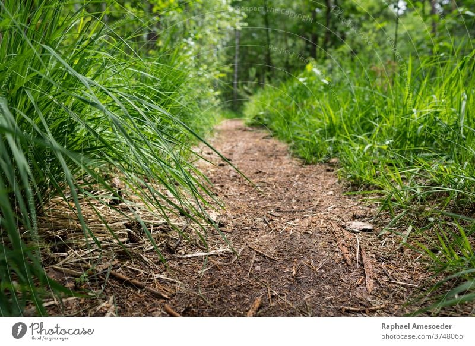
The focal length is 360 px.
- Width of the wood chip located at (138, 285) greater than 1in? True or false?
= false
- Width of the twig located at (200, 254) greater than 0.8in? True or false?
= false
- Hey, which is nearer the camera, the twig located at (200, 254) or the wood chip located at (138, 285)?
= wood chip
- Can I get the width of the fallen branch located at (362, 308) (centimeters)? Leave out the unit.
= 0.7
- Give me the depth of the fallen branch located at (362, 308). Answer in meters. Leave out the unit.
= 0.660
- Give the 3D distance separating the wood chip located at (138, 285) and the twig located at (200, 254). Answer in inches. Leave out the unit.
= 6.6
